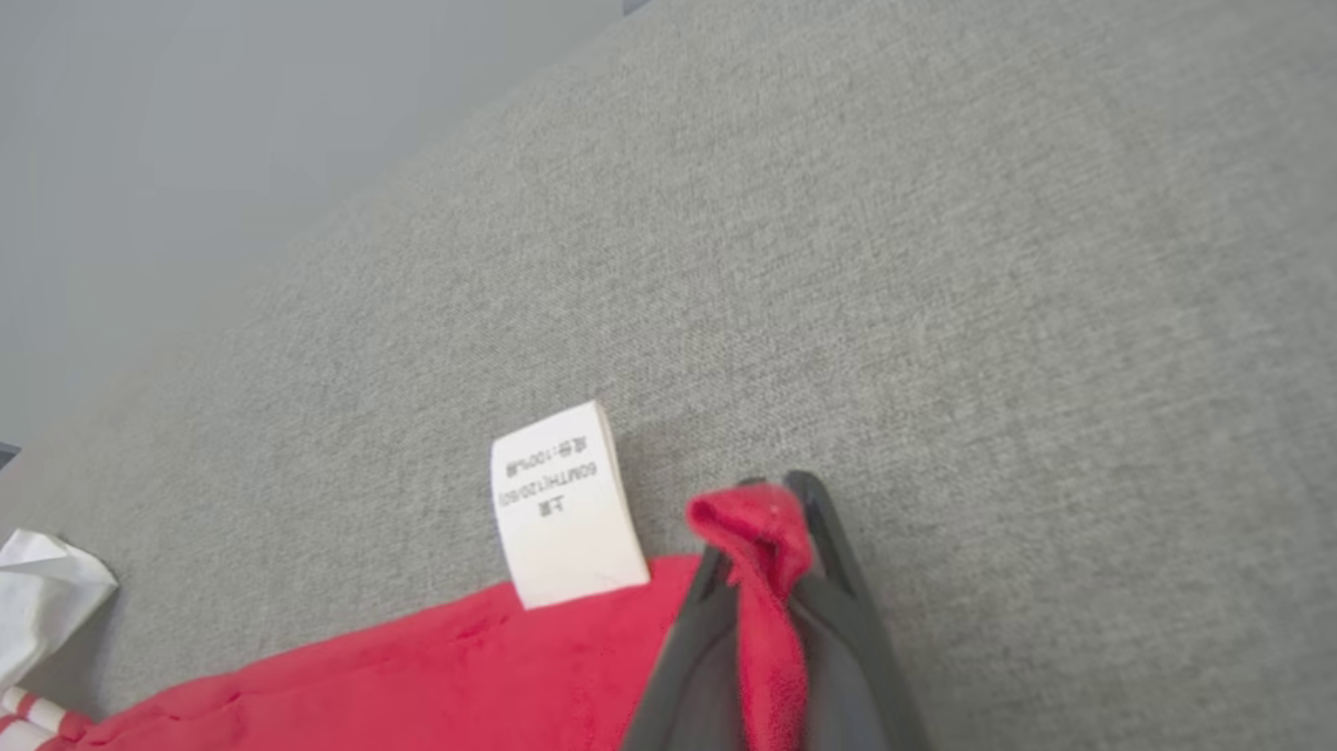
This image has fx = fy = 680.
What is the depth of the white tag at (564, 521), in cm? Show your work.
True size: about 3.0 cm
Opposite edges: (538, 422), (585, 596)
Apparent size = sqrt((585 - 538)^2 + (596 - 422)^2) = 180 px
Depth = focal length * true size / apparent size = 680 * 3.0 / 180 = 11.3 cm
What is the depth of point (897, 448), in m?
0.105
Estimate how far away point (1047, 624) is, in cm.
8.5
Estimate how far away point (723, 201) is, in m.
0.154
